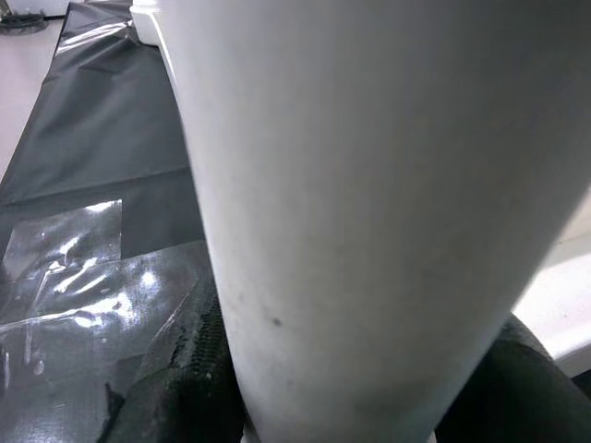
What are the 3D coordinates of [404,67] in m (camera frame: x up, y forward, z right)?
(0.015, 0.037, 0.011)

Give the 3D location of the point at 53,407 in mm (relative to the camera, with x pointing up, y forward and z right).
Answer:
(-75, 150, -98)

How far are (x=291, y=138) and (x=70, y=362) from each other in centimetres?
17.4

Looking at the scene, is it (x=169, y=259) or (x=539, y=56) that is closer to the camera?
(x=539, y=56)

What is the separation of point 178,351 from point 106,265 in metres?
0.166

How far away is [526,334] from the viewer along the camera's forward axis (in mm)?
67

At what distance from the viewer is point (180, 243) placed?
21.0cm

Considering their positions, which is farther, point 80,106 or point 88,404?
point 80,106

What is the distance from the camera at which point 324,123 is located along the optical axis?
1.63 inches

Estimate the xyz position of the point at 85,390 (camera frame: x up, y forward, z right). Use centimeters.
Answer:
(-7.1, 15.6, -8.8)

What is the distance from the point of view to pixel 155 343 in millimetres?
66

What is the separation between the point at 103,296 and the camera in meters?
0.190

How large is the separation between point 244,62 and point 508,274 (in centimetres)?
4.6

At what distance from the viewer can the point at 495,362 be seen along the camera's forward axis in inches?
2.43

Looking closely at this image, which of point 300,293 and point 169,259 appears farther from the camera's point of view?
point 169,259

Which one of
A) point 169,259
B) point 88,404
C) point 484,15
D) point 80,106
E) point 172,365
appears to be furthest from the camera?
point 80,106

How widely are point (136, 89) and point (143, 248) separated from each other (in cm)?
20.5

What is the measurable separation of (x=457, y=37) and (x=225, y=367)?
5.6 centimetres

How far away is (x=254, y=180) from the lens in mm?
49

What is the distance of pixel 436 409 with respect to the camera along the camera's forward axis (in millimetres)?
62

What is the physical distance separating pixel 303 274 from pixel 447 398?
35mm

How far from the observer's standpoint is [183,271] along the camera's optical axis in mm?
197

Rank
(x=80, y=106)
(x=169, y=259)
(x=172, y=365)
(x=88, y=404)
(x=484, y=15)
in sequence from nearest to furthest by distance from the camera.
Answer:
(x=484, y=15)
(x=172, y=365)
(x=88, y=404)
(x=169, y=259)
(x=80, y=106)
